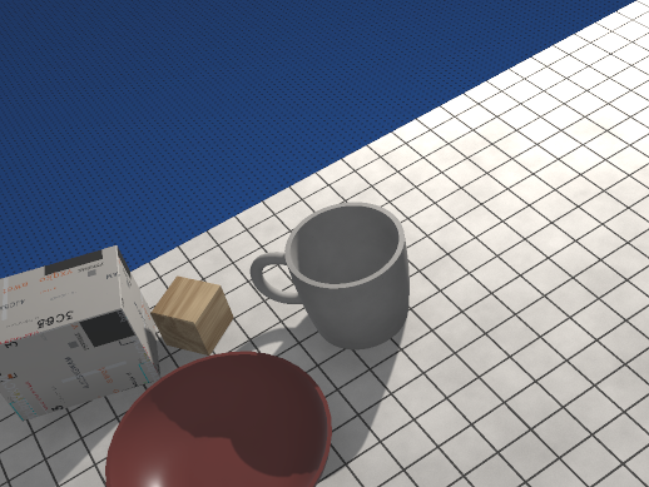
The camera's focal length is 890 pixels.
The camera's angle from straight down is 47 deg.
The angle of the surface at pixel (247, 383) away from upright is 44 deg.
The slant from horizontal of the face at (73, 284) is 0 deg.
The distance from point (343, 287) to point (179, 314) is 14.7 centimetres.
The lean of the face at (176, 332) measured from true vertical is 0 deg.
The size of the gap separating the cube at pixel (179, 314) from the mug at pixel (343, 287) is 2.7 centimetres.
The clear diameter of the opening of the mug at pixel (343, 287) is 8.4 centimetres.
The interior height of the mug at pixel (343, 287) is 7.9 centimetres.
